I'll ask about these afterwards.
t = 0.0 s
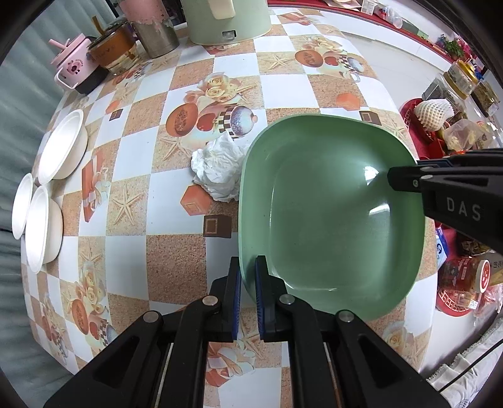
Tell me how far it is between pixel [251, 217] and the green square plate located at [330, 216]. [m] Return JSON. {"result_m": 0.056}
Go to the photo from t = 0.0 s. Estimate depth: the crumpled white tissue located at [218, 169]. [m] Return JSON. {"result_m": 0.158}
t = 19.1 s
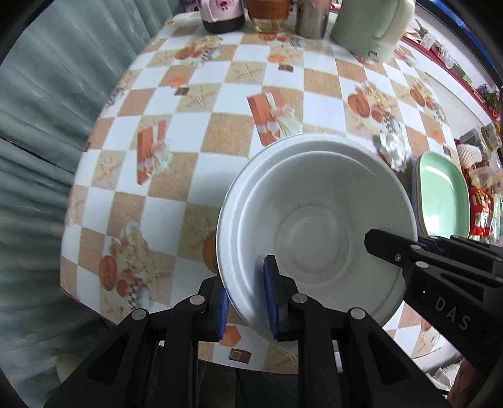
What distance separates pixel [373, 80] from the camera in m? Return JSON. {"result_m": 0.240}
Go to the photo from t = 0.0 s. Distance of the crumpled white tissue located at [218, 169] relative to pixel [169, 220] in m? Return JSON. {"result_m": 0.068}
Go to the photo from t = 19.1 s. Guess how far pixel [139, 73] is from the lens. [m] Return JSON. {"result_m": 0.270}
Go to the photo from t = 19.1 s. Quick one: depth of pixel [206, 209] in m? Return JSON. {"result_m": 0.221}
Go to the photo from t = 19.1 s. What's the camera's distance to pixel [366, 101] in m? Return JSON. {"result_m": 0.233}
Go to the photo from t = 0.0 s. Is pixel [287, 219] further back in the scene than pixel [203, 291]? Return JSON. {"result": false}
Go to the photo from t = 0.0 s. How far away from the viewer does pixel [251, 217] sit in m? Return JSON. {"result_m": 0.122}
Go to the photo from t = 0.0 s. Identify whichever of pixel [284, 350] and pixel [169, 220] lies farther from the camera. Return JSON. {"result": "pixel [169, 220]"}
